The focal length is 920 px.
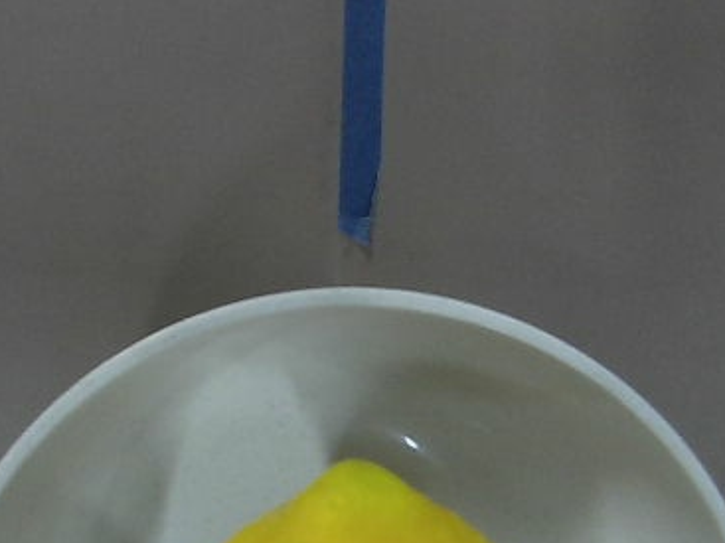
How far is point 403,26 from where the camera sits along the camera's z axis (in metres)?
0.227

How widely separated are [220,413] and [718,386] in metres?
0.124

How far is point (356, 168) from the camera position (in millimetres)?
227

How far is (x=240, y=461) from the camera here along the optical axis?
0.218m

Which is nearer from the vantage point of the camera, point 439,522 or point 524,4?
point 439,522

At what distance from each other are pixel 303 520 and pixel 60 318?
93 mm

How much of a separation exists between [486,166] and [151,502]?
0.115 m

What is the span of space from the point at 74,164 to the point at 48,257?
23 millimetres

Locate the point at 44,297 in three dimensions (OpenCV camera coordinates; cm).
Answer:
(-7.8, 0.6, 22.0)

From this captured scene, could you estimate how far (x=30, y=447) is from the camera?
0.490 feet

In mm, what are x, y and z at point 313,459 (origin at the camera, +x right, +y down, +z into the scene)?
(-12, 46, 221)

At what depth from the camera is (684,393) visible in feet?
0.773

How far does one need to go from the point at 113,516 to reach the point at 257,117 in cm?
10.1

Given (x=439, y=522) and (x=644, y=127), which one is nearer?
(x=439, y=522)

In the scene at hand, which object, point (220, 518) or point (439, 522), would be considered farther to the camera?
point (220, 518)

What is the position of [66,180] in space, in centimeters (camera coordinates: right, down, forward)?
(-7.2, -2.2, 22.0)

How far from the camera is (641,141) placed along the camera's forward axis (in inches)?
9.20

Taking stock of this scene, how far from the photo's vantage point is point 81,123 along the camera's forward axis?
220 millimetres

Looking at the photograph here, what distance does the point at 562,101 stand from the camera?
0.232 m

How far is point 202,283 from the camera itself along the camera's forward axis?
0.224 metres

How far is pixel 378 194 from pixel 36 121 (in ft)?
0.277
